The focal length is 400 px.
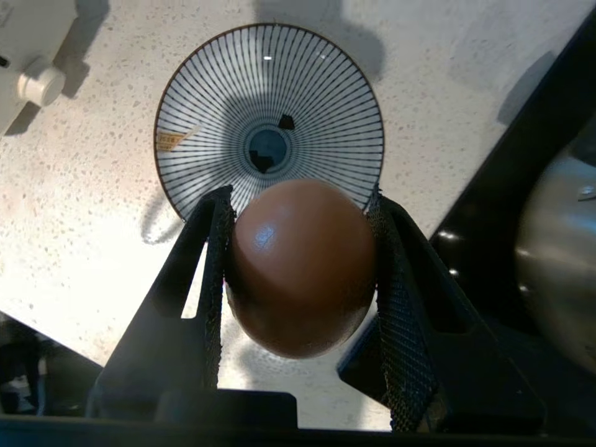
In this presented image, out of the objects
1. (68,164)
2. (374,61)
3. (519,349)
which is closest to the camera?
(68,164)

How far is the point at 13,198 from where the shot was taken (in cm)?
29.3

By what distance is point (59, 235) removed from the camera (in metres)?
0.31

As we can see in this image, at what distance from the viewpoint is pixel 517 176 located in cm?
39.0

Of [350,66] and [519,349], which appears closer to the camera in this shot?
[350,66]

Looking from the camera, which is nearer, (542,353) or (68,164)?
(68,164)

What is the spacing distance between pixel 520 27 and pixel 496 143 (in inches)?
4.12

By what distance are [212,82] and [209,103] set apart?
0.02 metres

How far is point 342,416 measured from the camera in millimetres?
388

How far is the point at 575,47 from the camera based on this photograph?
388 millimetres

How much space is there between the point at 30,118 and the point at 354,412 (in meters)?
0.38

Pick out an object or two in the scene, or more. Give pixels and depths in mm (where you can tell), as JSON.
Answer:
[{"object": "brown egg", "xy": [302, 267]}, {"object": "striped dish", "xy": [270, 118], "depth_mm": 330}, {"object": "black cooktop", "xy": [490, 205], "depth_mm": 389}, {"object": "steel pot", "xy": [583, 267], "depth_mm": 307}]

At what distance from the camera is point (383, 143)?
13.39 inches

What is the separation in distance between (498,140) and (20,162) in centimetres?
41.4

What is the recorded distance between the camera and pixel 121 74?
302 millimetres

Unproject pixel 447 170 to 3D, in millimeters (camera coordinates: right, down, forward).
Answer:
(137, -49, 382)

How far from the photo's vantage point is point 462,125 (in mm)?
380

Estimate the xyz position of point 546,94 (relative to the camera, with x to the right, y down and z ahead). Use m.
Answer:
(0.228, -0.119, 0.388)
